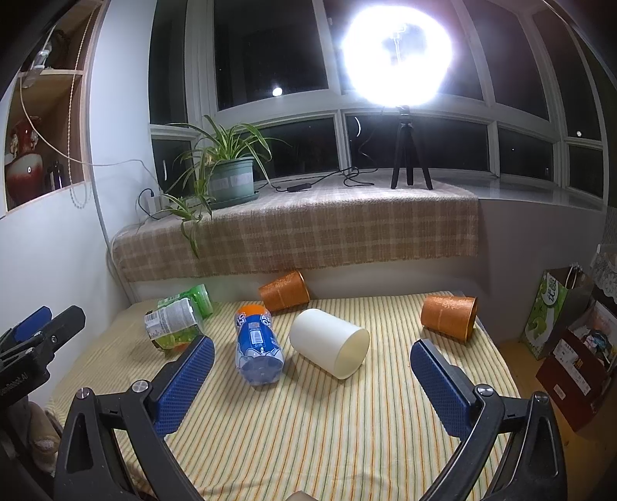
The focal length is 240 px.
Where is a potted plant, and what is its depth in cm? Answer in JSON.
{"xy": [221, 171], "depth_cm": 52.2}
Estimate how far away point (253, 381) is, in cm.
28.4
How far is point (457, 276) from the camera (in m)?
0.457
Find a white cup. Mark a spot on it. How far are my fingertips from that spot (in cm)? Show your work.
Where the fingertips would meet: at (312, 333), depth ≈ 12.9 cm
White cup: at (332, 343), depth ≈ 27.3 cm
Forward = object depth − fingertip depth = 27.3 − 12.9 = 14.4 cm
Right of the fingertips ≈ 2.6 cm
Down from the fingertips ≈ 5.4 cm
Straight-line distance = √(forward² + right² + down²) = √(14.4² + 2.6² + 5.4²) = 15.6 cm
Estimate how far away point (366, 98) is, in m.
0.908
